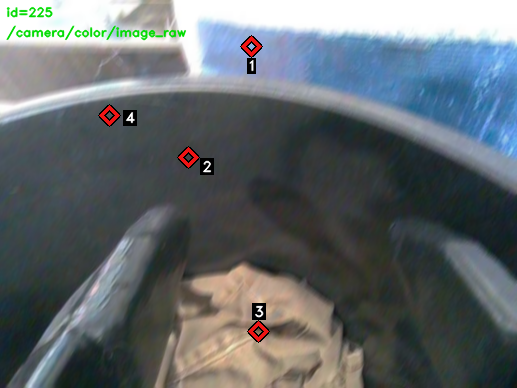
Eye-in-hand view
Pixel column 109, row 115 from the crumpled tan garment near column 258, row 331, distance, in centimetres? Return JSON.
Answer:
{"result_cm": 16.1}
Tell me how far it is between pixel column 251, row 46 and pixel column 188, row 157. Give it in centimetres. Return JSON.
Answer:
{"result_cm": 13.2}
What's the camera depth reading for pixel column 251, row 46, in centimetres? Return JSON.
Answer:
{"result_cm": 25.5}
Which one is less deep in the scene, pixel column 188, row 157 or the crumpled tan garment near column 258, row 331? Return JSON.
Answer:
{"result": "pixel column 188, row 157"}
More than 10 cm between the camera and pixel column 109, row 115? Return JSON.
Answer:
{"result": true}
